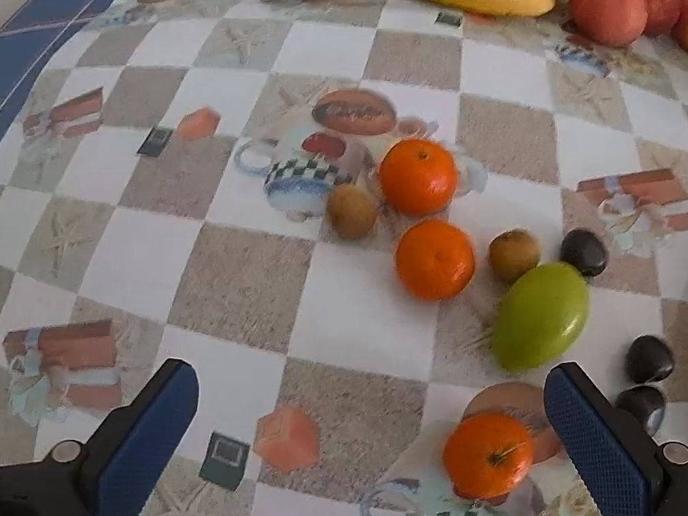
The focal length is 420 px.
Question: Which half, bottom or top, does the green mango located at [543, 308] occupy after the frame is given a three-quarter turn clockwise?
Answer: top

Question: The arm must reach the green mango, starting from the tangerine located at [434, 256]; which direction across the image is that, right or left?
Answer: right

